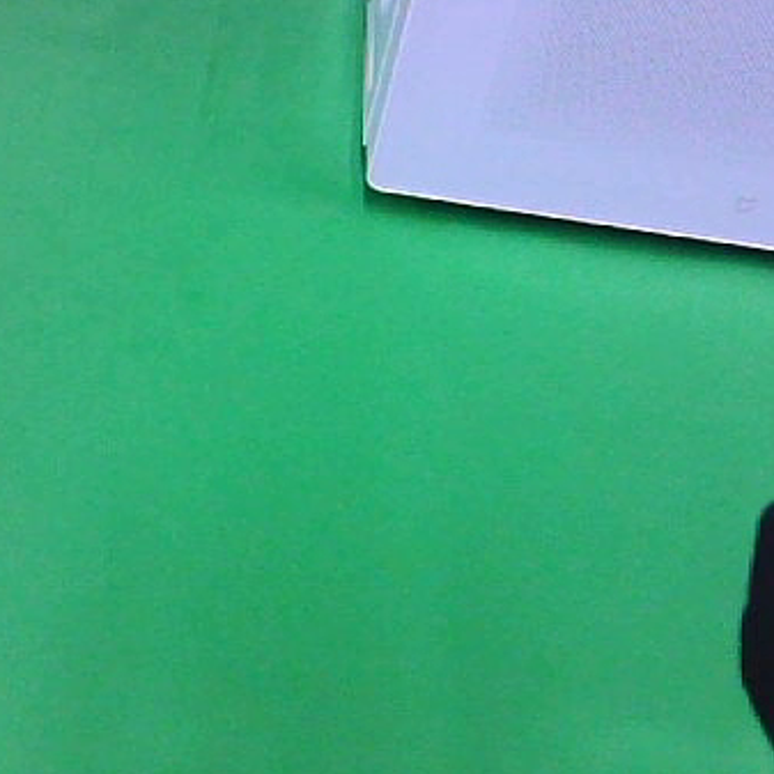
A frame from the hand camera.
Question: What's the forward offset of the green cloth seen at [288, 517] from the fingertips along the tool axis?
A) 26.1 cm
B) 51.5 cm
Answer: A

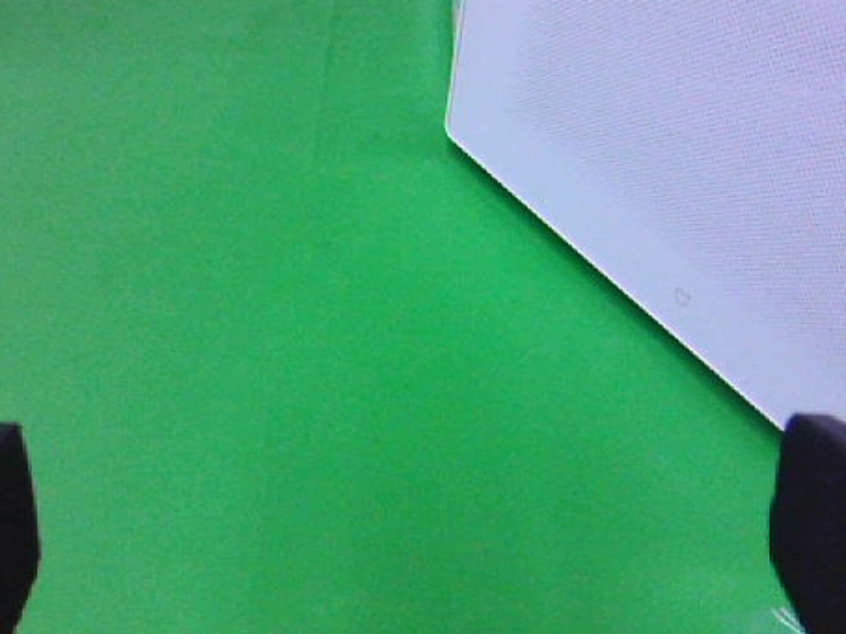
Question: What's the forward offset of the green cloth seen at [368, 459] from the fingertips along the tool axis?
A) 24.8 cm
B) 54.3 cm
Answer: A

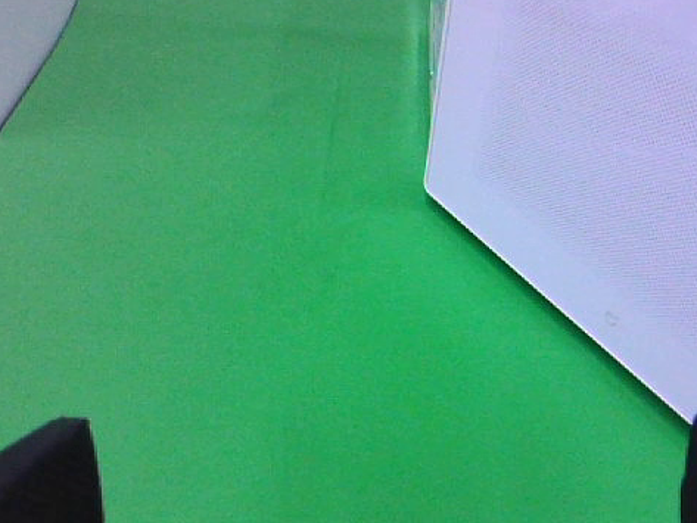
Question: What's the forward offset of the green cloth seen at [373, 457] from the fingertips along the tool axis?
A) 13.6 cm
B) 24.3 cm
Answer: B

